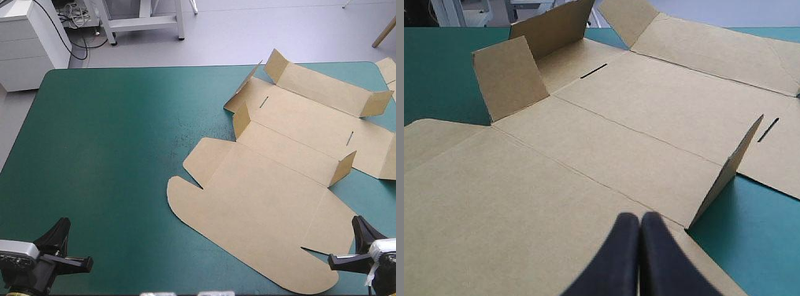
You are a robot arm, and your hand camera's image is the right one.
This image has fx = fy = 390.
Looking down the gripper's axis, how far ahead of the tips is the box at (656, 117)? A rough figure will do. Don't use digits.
Thirty-six centimetres.
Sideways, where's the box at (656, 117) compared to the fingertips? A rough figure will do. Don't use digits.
Three centimetres right.
